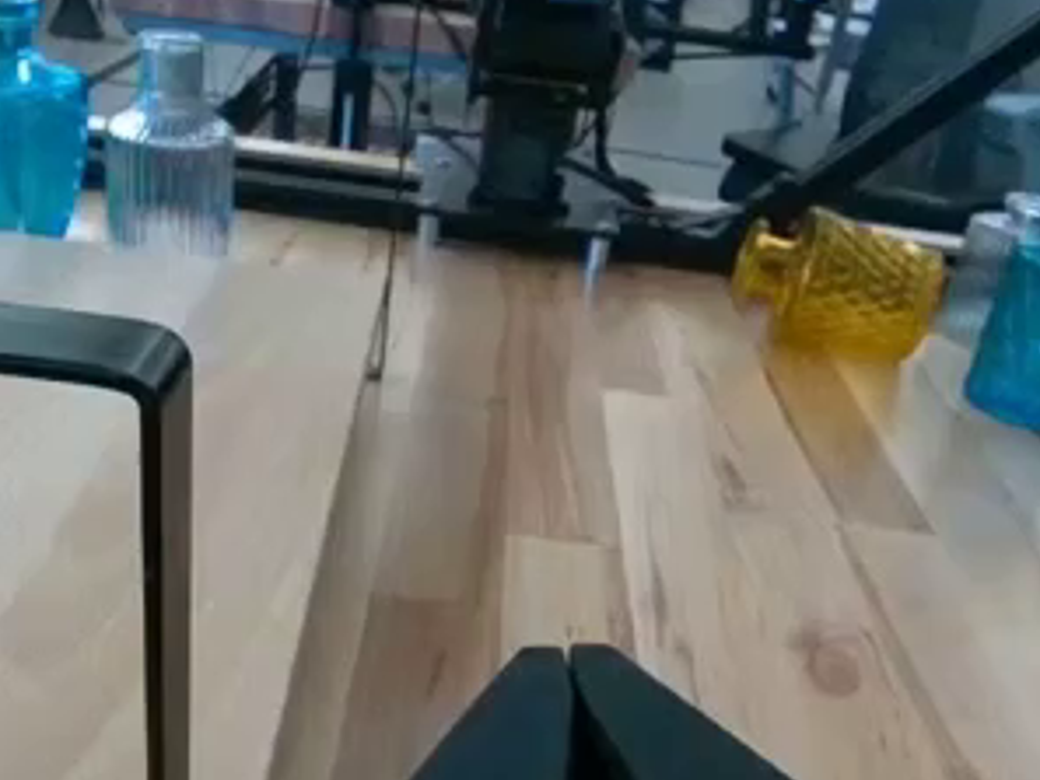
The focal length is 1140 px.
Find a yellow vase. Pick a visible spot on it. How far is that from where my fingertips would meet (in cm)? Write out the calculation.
Where the fingertips would meet: at (578, 700), depth ≈ 11.0 cm
Yellow vase: at (842, 281), depth ≈ 61.1 cm
Ahead = object depth − fingertip depth = 61.1 − 11.0 = 50.1 cm
Right of the fingertips ≈ 18.9 cm
Down from the fingertips ≈ -13.8 cm
Straight-line distance = √(ahead² + right² + down²) = √(50.1² + 18.9² + (-13.8)²) = 55.3 cm
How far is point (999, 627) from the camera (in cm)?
40.8
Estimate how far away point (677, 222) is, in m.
0.736
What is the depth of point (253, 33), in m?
1.641
